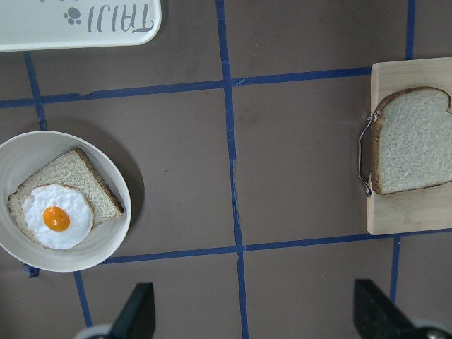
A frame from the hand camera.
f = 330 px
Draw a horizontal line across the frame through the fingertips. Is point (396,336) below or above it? below
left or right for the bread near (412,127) right
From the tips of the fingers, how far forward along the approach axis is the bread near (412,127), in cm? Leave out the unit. 26.9
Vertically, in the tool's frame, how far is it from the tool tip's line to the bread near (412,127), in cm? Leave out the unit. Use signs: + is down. -8.8
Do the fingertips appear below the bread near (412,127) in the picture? yes
